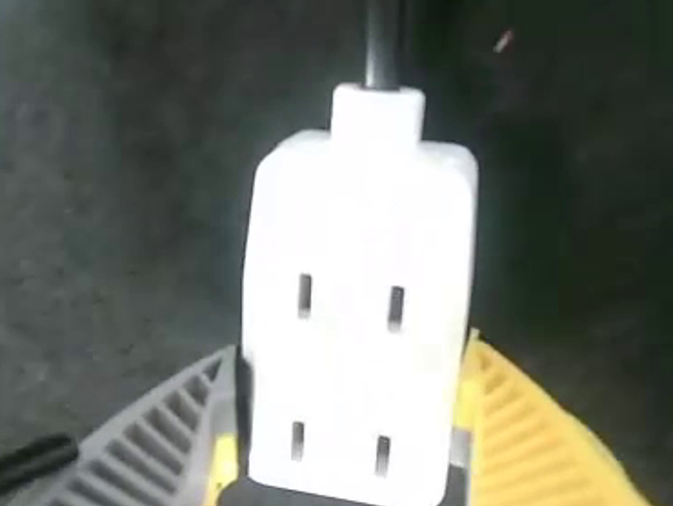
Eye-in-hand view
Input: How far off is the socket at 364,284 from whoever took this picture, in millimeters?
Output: The socket at 364,284 sits about 108 mm away.
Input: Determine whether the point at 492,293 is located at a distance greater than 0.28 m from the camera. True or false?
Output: False.
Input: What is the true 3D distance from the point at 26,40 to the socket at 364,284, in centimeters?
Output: The distance is about 6.4 cm.
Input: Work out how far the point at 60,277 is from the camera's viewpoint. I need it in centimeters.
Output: About 13.3 cm.
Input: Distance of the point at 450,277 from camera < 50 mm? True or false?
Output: False.
